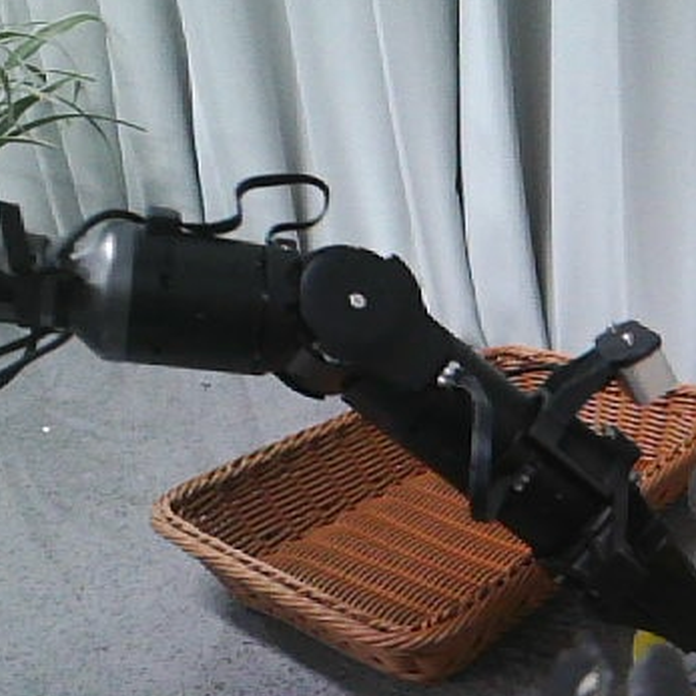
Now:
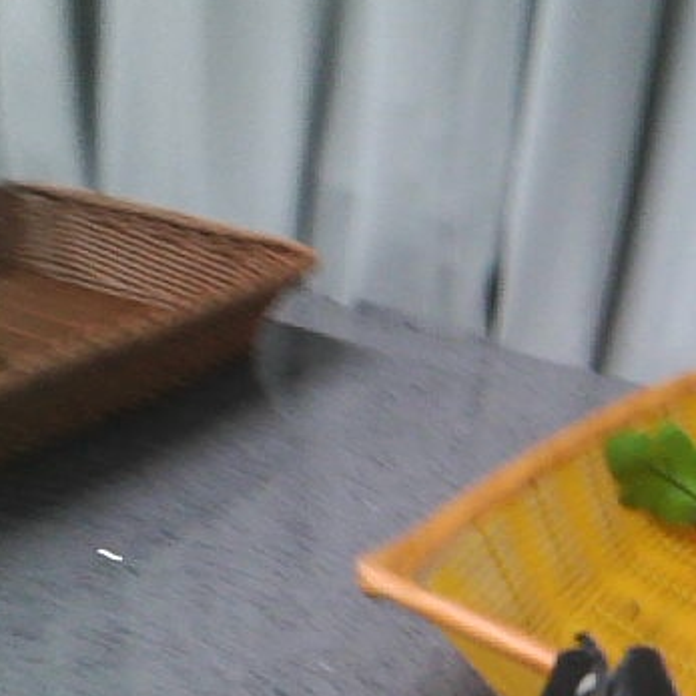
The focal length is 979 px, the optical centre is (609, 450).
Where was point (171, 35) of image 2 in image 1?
[608, 210]
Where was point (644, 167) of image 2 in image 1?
out of view
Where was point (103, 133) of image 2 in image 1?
[556, 290]
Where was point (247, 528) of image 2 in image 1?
hidden
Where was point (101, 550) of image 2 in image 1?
out of view
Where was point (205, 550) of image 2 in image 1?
out of view
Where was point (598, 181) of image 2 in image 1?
out of view
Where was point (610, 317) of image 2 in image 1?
out of view
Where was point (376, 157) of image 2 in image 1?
out of view
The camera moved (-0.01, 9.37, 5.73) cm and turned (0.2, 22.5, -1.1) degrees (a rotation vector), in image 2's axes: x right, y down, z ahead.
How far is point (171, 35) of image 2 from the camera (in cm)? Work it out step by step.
Same point in image 1: (608, 210)
Lens distortion: small
Corrected for the turn = (608, 210) rotated by (-0.2, -22.5, 1.1) degrees = (208, 190)
Parallax in y = 190 - 35 = 155 px
Pixels from centre = 190 - 450 = -260 px
Depth = (focal length * move down - pixels from centre * move ahead) / parallax = (979 * 9.37 - (-260) * 5.73) / 155 = (9173.23 - (-1489.8)) / 155 = 10663.03 / 155 = 68.8 cm
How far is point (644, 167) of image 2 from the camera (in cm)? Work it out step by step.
Same point in image 1: out of view, so can't triangulate
Estimated depth: about 66.8 cm
